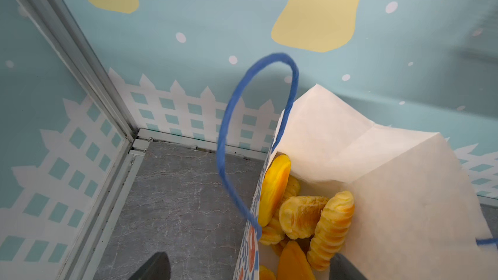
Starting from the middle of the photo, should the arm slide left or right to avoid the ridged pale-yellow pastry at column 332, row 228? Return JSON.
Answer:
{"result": "left"}
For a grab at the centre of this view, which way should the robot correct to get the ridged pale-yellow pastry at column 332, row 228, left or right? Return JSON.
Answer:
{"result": "right"}
